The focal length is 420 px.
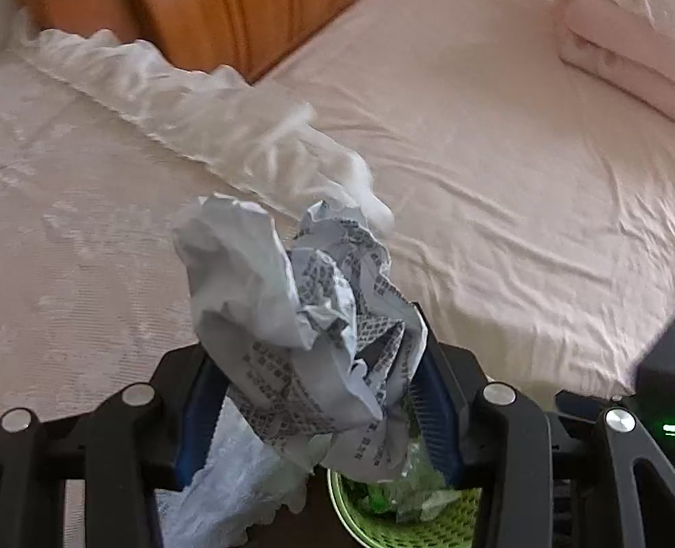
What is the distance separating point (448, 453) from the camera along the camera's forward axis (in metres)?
0.076

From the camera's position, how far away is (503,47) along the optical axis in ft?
3.037

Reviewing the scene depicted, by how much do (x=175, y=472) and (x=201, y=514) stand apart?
1.254 ft

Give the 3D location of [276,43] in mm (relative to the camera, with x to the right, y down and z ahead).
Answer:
(-128, -491, 802)

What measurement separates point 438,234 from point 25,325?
57.3 centimetres

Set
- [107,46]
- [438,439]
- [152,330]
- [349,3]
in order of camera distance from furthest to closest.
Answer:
[349,3]
[107,46]
[152,330]
[438,439]

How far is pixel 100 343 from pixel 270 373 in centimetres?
20.7

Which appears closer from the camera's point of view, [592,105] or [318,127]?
[318,127]

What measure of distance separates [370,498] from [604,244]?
59.5 cm

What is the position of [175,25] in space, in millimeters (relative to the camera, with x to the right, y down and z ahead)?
(-257, -391, 551)

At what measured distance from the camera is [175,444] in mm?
70

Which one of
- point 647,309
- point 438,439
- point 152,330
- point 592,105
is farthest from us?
point 592,105

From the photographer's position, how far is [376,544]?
1.430 ft

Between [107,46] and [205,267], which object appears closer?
[205,267]

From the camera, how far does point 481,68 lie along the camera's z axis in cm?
87.2

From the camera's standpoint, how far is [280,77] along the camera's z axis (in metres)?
0.819

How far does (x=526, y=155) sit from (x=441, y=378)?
0.790 m

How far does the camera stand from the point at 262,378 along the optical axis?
0.307 ft

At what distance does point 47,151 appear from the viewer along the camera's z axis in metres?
0.321

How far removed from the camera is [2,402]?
216 mm

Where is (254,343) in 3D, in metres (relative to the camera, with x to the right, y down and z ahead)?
(-0.018, 0.016, 0.092)

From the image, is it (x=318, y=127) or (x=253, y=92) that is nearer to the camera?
(x=253, y=92)

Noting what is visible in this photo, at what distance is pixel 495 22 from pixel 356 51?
18.28 inches
